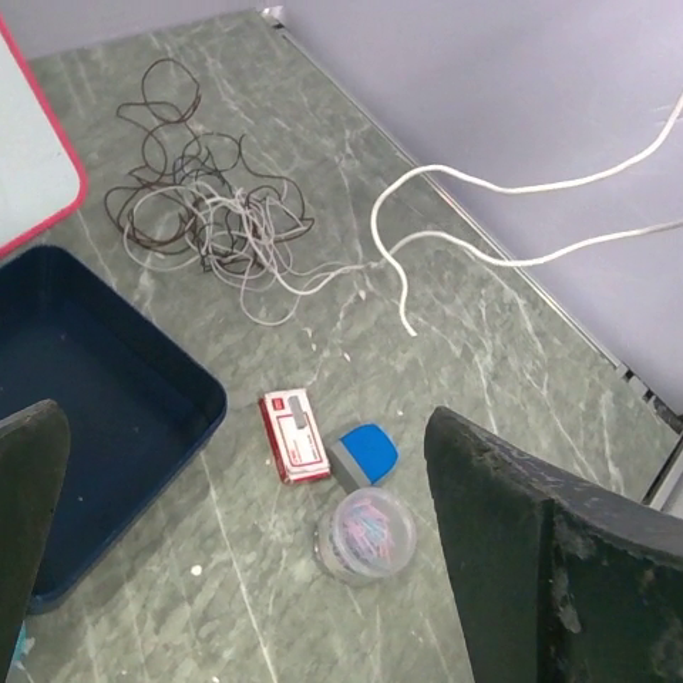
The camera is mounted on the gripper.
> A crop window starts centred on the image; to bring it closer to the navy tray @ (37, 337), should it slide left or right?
left
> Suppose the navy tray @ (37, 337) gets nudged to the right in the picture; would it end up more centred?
yes
